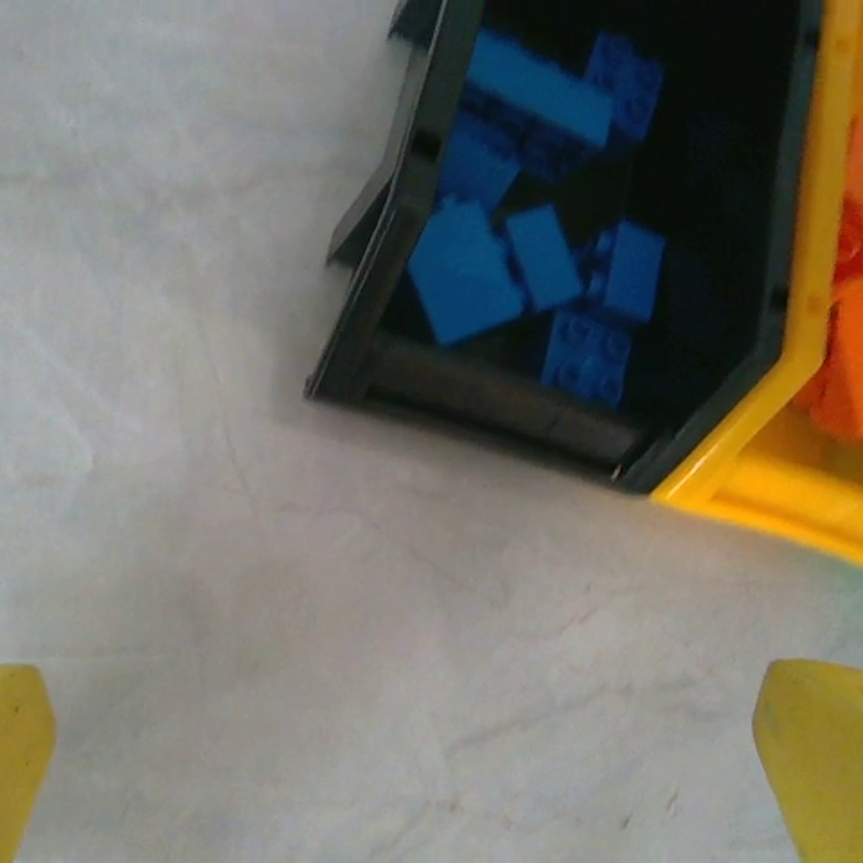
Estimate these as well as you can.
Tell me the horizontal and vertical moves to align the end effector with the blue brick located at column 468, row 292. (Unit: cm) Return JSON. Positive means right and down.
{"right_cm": 2.1, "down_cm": -1.7}

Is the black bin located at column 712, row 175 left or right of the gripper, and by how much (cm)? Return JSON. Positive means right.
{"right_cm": 10.4}

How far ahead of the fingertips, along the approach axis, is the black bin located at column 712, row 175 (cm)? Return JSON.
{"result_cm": 17.8}

